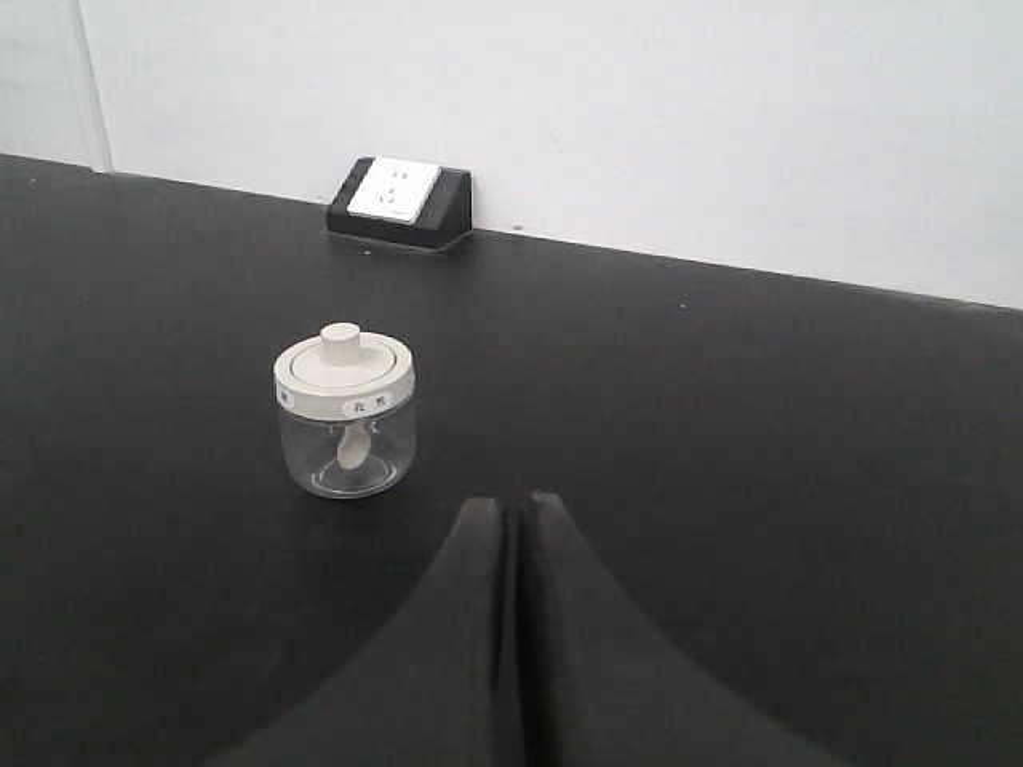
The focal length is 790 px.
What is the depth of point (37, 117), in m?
1.130
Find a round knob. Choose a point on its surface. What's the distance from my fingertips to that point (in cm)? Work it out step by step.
Where the fingertips would meet: pixel (508, 552), depth: about 12.0 cm
Round knob: pixel (342, 350), depth: about 44.7 cm
Forward = object depth - fingertip depth = 44.7 - 12.0 = 32.7 cm
Right of the fingertips: about -9.4 cm
Down from the fingertips: about -3.3 cm
Total distance = sqrt(forward^2 + right^2 + down^2) = sqrt(32.7^2 + (-9.4)^2 + (-3.3)^2) = 34.2 cm
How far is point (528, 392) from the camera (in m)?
0.592
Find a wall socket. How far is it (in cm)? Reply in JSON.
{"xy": [395, 187], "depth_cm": 89.2}
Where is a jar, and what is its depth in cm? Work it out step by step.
Position in the image: (346, 382)
Opposite edges: (338, 323), (356, 498)
Apparent size = sqrt((356 - 338)^2 + (498 - 323)^2) = 176 px
True size: about 10.4 cm
Depth = focal length * true size / apparent size = 790 * 10.4 / 176 = 46.7 cm
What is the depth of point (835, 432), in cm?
55.1
